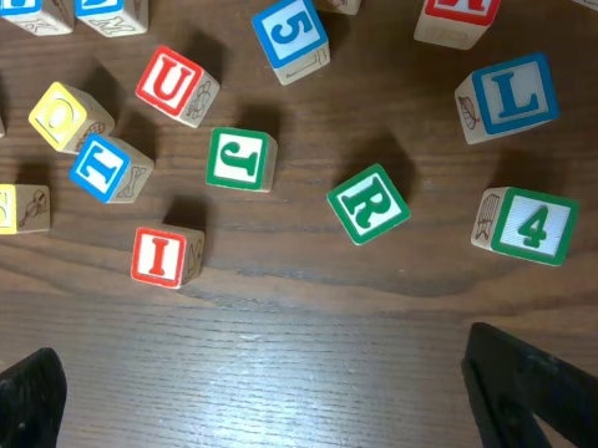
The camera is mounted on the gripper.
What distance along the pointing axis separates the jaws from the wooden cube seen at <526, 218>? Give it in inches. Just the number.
3.6

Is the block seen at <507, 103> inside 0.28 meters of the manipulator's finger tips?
Yes

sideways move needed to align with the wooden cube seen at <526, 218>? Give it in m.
right 0.122

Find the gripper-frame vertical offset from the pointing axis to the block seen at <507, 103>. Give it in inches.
up 1.8

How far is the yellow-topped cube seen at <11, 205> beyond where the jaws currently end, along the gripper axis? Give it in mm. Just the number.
150

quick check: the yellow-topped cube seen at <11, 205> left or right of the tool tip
left

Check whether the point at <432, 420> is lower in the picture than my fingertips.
Yes

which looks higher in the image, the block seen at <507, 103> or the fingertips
The block seen at <507, 103>

